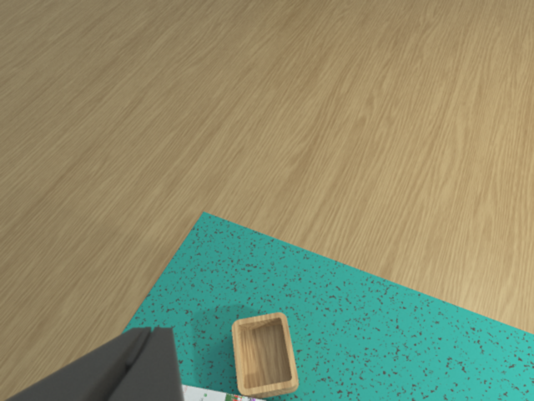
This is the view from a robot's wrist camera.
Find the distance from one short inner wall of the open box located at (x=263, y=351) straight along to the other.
6.5 cm

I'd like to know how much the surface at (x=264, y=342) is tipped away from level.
0°

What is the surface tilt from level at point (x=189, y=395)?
0°

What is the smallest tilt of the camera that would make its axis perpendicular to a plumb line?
54°

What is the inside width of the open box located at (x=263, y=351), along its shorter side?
4.9 cm

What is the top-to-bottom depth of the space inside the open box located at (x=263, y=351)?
2.2 cm

